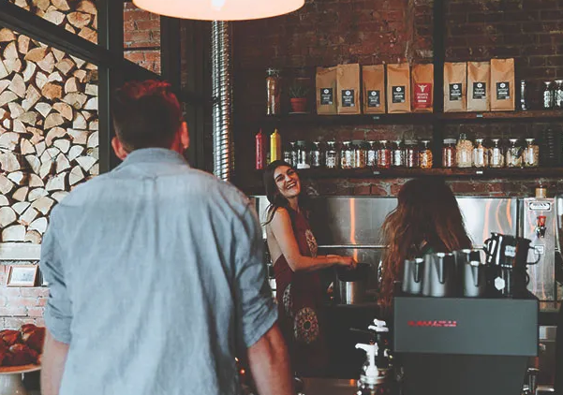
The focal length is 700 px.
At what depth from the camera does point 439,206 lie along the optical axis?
109 inches

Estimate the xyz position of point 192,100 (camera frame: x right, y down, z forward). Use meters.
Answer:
(-0.64, -0.70, 5.05)

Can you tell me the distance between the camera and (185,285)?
1.60m

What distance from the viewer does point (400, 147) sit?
18.1 ft

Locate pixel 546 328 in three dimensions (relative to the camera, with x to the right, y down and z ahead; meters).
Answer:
(1.60, 0.79, 4.24)

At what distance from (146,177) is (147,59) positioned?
3.98 m

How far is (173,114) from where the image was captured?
5.74 feet

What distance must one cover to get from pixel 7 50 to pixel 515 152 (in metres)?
3.78

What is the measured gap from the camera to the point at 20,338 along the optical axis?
263 cm

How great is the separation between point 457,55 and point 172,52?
238 cm

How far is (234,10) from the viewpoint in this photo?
2138 mm

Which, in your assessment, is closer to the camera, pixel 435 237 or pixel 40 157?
pixel 435 237

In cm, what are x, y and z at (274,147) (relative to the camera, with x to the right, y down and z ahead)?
(-5, -40, 558)

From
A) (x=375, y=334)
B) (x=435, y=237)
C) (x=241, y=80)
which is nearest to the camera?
(x=375, y=334)

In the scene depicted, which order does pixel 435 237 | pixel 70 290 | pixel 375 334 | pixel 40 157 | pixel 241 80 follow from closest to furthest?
pixel 70 290 < pixel 375 334 < pixel 435 237 < pixel 40 157 < pixel 241 80

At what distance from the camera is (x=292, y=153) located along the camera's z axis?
561cm

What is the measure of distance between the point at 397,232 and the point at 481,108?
2874 mm

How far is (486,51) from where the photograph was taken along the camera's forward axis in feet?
18.6

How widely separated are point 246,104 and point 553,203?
2.57m

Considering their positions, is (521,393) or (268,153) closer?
(521,393)

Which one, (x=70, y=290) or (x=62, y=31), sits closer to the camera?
(x=70, y=290)

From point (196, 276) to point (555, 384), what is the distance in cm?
111

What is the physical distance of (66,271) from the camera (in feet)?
5.54
